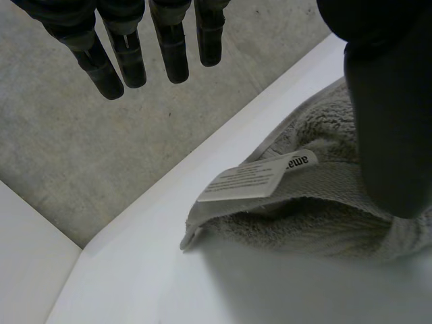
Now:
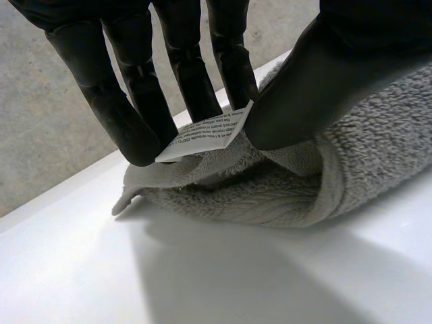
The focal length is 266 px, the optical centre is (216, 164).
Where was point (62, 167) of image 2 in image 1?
[147, 175]
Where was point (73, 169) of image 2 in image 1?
[155, 176]
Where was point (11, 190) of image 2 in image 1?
[111, 201]
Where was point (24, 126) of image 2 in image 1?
[113, 145]
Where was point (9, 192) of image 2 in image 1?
[110, 203]
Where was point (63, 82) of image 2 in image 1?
[137, 101]
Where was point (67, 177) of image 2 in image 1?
[152, 184]
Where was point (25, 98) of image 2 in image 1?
[110, 121]
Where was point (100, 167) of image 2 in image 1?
[179, 171]
